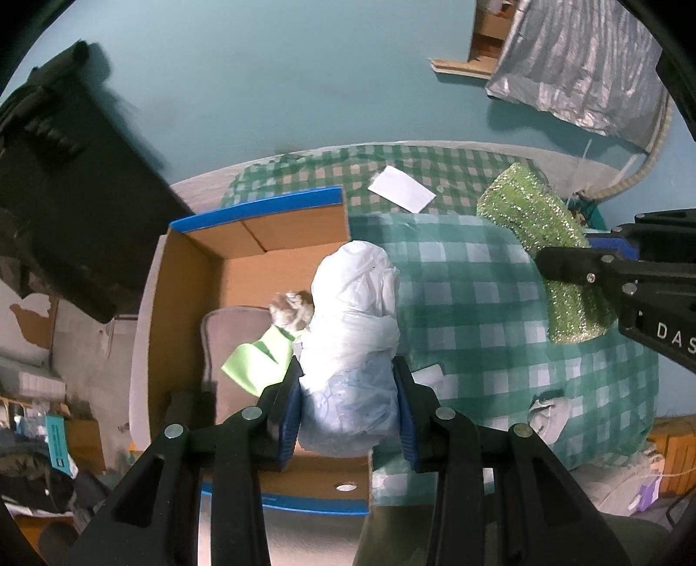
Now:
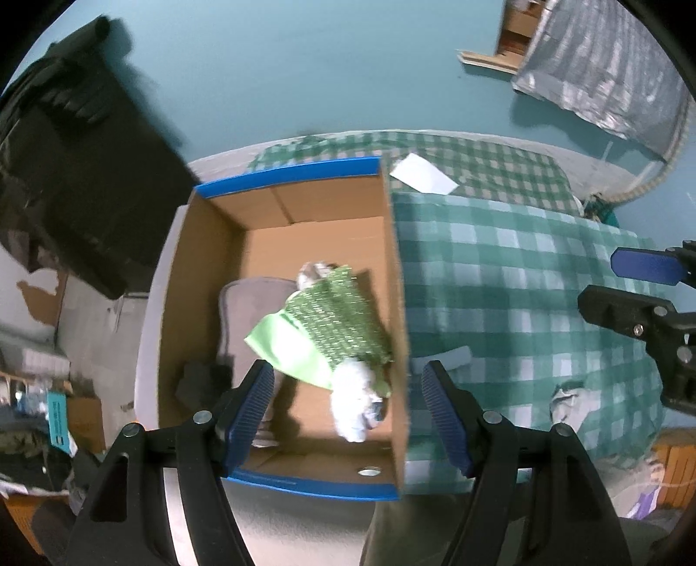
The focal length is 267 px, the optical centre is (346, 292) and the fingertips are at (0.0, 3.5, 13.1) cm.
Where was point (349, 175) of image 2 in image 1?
[313, 206]
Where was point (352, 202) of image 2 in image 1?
[319, 229]
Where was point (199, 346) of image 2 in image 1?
[184, 374]
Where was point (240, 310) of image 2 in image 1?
[220, 338]
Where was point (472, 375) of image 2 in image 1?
[445, 391]
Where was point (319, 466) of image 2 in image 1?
[297, 482]
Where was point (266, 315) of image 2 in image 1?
[240, 345]
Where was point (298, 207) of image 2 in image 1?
[269, 237]
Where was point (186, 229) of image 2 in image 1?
[166, 262]
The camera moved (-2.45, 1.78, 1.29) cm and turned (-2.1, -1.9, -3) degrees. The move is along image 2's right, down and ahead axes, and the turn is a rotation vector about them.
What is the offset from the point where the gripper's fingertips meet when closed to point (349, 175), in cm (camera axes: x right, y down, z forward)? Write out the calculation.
In image 1: (313, 206)
Lens distortion: small
With the camera's turn undone = (313, 206) rotated by (2.1, 1.9, 3) degrees = (326, 194)
Shift in x = 326 − 349 = -23 px
Pixels from centre = 326 − 346 = -20 px
Depth = (focal length × move right − pixels from centre × move ahead) / shift = (267 × (-2.45) − (-20) × 1.29) / (-23) = (-654.15 − (-25.8)) / (-23) = -628.35 / (-23) = 27.3 cm
Right of the camera ≈ 0.4 cm
Down from the camera ≈ -12.8 cm
From the fingertips = (right, down, depth) − fingertips = (0.4, -12.8, 27.3) − (0.0, 3.5, 13.1) = (0.4, -16.3, 14.2) cm
If I closed now, would that point be between the fingertips? no
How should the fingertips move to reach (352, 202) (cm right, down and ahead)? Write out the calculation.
In image 1: (319, 229)
Lens distortion: small
With the camera's turn undone = (319, 229) rotated by (2.1, 1.9, 3) degrees = (331, 218)
Shift in x = 331 − 352 = -21 px
Pixels from centre = 331 − 346 = -15 px
Depth = (focal length × move right − pixels from centre × move ahead) / shift = (267 × (-2.45) − (-15) × 1.29) / (-21) = (-654.15 − (-19.35)) / (-21) = -634.8 / (-21) = 30.2 cm
Right of the camera ≈ 0.7 cm
Down from the camera ≈ -10.7 cm
From the fingertips = (right, down, depth) − fingertips = (0.7, -10.7, 30.2) − (0.0, 3.5, 13.1) = (0.7, -14.2, 17.1) cm
If I closed now, would that point be between the fingertips? no
